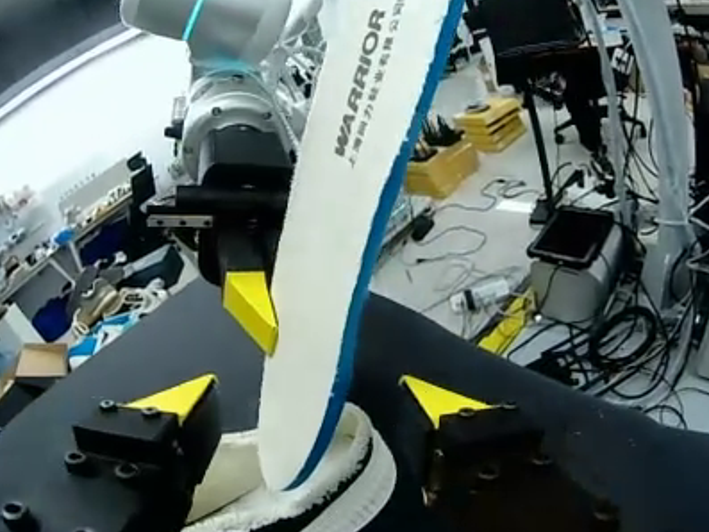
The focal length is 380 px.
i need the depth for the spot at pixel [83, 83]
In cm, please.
Close to 323.2 cm.
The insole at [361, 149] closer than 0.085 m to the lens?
no
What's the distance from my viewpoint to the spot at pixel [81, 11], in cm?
The camera is 271.9 cm from the spot at pixel [81, 11].
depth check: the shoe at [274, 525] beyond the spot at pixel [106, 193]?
no
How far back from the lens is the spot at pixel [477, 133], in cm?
243.6 cm, roughly.
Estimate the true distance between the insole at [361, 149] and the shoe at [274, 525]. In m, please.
~0.178 m
